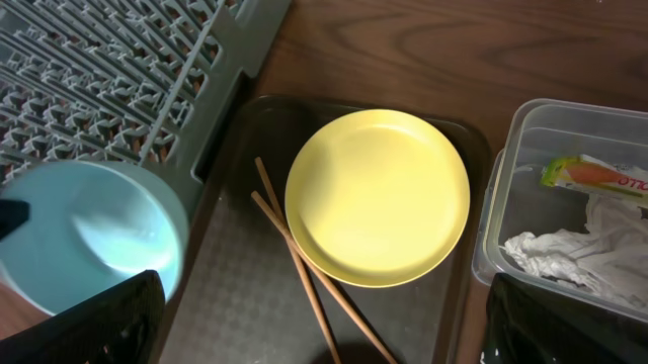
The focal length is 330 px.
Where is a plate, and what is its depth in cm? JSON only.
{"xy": [379, 190], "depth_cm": 35.0}
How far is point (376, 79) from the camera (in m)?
0.40
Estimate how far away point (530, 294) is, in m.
0.08
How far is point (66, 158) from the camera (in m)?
0.47
